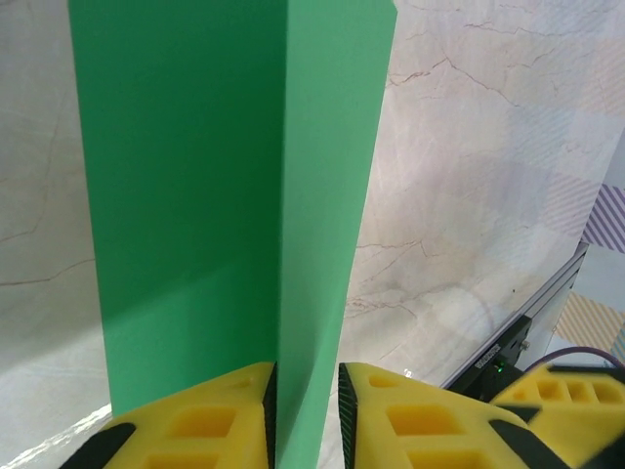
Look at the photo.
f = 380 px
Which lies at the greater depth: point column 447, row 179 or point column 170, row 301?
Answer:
point column 447, row 179
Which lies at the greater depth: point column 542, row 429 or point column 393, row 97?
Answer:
point column 542, row 429
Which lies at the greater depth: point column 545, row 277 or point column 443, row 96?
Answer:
point column 545, row 277
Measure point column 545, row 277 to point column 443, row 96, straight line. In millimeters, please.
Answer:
367
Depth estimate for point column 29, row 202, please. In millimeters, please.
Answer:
78
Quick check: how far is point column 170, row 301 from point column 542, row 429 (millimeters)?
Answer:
191
